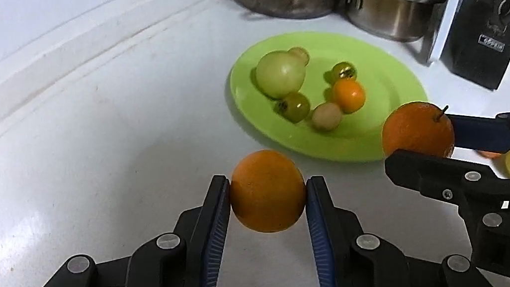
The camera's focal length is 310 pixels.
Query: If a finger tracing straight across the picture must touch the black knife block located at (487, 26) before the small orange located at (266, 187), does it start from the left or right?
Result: Right.
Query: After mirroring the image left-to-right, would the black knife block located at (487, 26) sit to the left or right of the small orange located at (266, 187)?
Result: Left.
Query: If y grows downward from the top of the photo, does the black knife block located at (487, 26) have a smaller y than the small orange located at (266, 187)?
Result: Yes.
